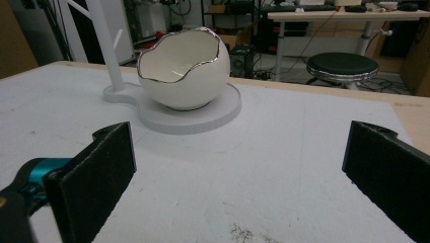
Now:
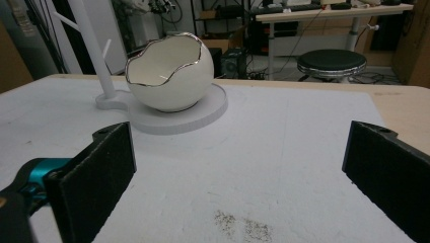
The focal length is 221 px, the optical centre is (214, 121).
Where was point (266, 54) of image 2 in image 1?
[274, 53]
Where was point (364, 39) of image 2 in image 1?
[375, 44]
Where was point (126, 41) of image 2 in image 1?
[133, 30]
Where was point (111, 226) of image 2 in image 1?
[118, 233]
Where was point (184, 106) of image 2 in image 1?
[197, 106]
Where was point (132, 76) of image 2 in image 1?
[144, 70]
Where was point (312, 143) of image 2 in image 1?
[333, 154]
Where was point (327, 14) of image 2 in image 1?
[340, 16]
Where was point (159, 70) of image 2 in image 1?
[173, 65]
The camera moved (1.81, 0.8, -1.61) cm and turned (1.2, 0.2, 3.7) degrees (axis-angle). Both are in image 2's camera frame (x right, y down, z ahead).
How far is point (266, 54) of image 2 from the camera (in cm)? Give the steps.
Match in image 1: (274, 53)
Lens distortion: small
Corrected for the turn = (274, 53) rotated by (-1.2, -0.2, -3.7) degrees = (268, 54)
Shift in x = 268 - 266 = 2 px, too small to triangulate
Depth: about 274.4 cm
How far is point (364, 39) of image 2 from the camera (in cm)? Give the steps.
Match in image 1: (375, 44)
Lens distortion: small
Corrected for the turn = (375, 44) rotated by (-1.2, -0.2, -3.7) degrees = (368, 39)
Shift in x = 368 - 364 = 4 px, too small to triangulate
Depth: about 207.9 cm
